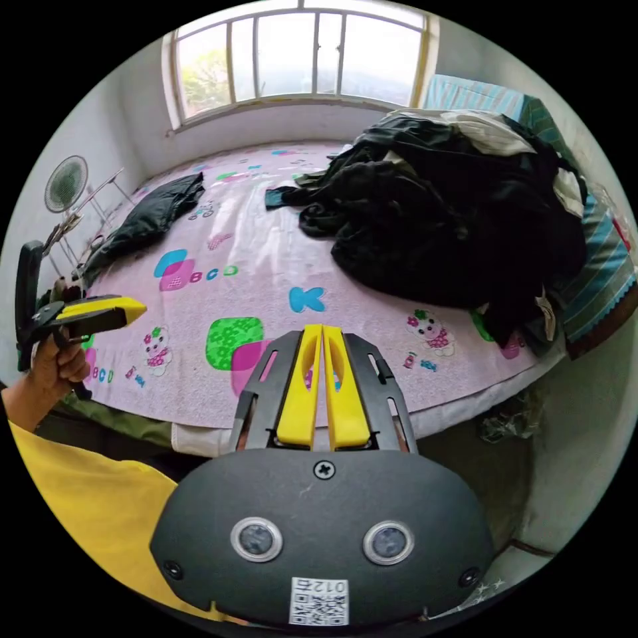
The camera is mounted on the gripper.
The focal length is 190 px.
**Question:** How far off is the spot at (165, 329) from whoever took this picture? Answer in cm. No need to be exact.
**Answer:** 41 centimetres

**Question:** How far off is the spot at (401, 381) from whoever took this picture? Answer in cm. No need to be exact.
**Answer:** 38 centimetres

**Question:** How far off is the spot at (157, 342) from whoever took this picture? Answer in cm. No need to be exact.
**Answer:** 39 centimetres

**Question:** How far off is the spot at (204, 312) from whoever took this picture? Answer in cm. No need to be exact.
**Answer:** 43 centimetres

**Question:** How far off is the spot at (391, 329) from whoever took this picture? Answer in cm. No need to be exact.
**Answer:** 44 centimetres

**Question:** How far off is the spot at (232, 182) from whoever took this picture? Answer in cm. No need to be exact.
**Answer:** 83 centimetres

